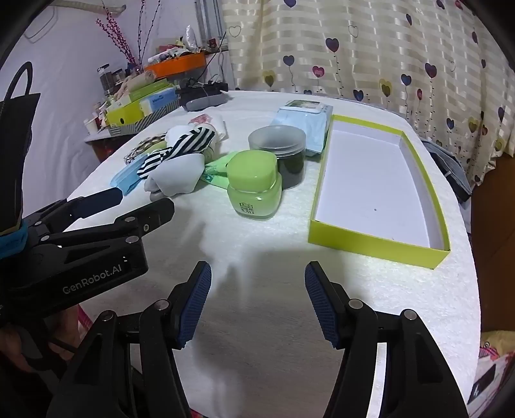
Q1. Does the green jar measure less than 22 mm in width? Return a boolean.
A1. False

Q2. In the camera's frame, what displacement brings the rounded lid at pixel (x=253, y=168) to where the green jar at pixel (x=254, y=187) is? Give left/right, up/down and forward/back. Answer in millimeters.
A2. Right by 2 mm, then down by 18 mm, then forward by 0 mm.

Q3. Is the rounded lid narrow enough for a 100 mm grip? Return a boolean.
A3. True

